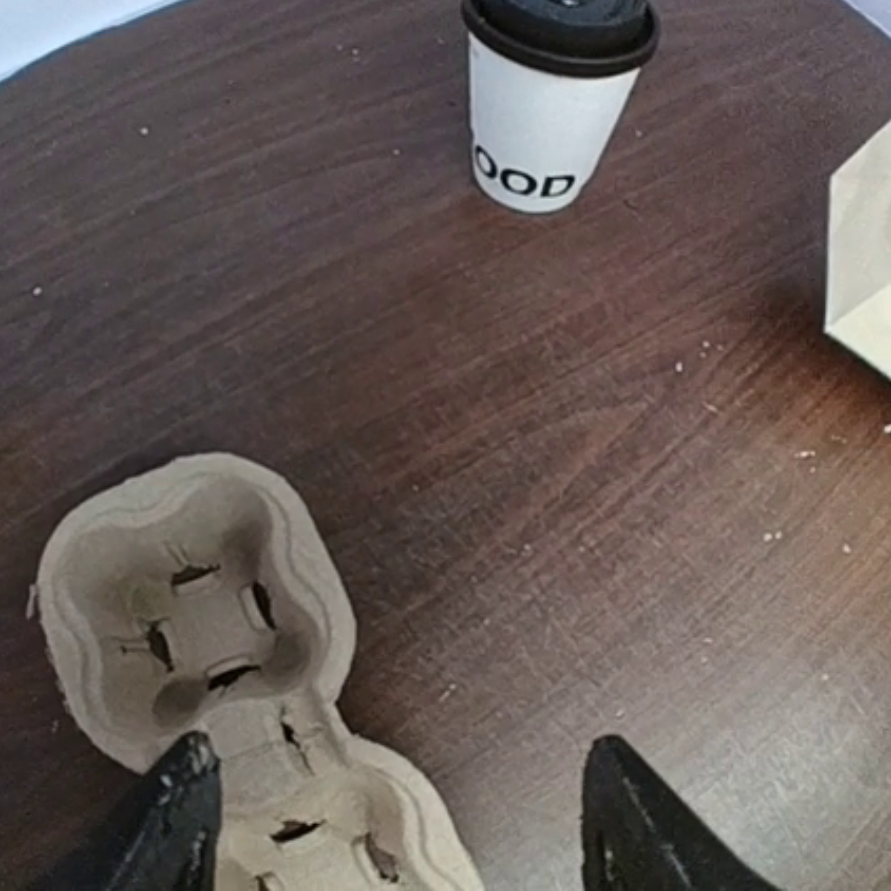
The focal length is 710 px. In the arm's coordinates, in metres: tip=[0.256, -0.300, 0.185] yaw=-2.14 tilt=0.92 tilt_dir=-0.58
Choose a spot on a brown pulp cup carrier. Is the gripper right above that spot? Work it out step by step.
Brown pulp cup carrier: at (195, 611)
Going straight down, the gripper lands at: (395, 764)
Offset right in the picture ≈ -0.080 m
Offset up in the picture ≈ 0.057 m
Picture right, in the arm's axes = (cos(yaw), sin(yaw)) = (cos(-2.14), sin(-2.14)) = (-0.539, -0.842)
Picture up, in the arm's axes = (-sin(yaw), cos(yaw)) = (0.842, -0.539)
Move = offset right × picture right + offset up × picture up = -0.080 × (-0.539, -0.842) + 0.057 × (0.842, -0.539) = (0.091, 0.037) m
Goal = tip + move = (0.256, -0.300) + (0.091, 0.037) = (0.347, -0.263) m
Distance to move = √(0.091² + 0.037²) = 0.098 m
Lined up (within 0.02 m)? 0.098 ≥ 0.02, so no
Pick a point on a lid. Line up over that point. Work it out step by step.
Lid: at (560, 9)
Going straight down, the gripper lands at: (395, 764)
Offset right in the picture ≈ 0.065 m
Offset up in the picture ≈ 0.267 m
Picture right, in the arm's axes = (cos(yaw), sin(yaw)) = (cos(-2.14), sin(-2.14)) = (-0.539, -0.842)
Picture up, in the arm's axes = (-sin(yaw), cos(yaw)) = (0.842, -0.539)
Move = offset right × picture right + offset up × picture up = 0.065 × (-0.539, -0.842) + 0.267 × (0.842, -0.539) = (0.190, -0.199) m
Goal = tip + move = (0.256, -0.300) + (0.190, -0.199) = (0.446, -0.499) m
Distance to move = √(0.190² + (-0.199)²) = 0.275 m
Lined up to begin with (within 0.02 m)? 0.275 ≥ 0.02, so no
